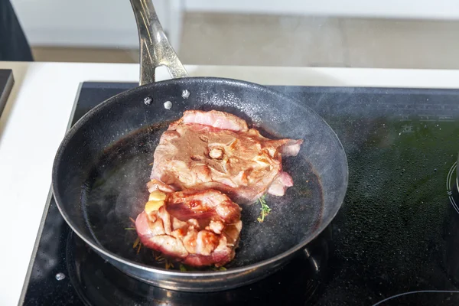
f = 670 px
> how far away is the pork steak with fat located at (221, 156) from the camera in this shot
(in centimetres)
~70.9 cm.
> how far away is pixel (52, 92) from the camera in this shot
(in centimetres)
~80.9 cm.
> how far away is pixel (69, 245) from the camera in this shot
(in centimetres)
~65.0 cm.
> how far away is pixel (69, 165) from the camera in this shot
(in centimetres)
~68.1 cm.
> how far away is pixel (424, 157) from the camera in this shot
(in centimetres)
~74.6 cm.
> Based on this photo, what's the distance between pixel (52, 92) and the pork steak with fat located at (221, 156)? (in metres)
~0.240 m.
